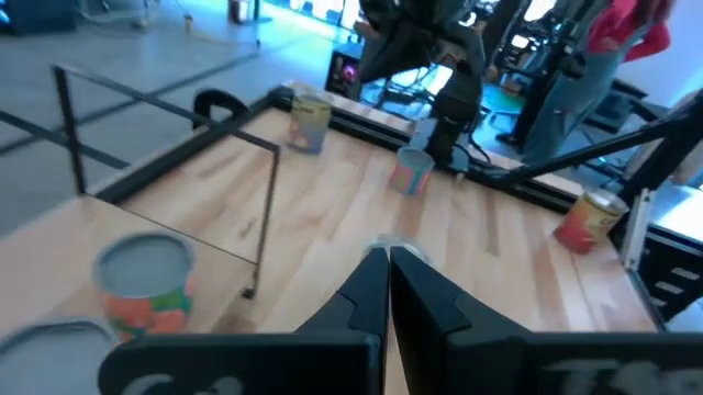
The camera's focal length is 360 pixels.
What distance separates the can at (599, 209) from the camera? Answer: roughly 0.565m
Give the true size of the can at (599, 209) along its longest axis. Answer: roughly 0.112m
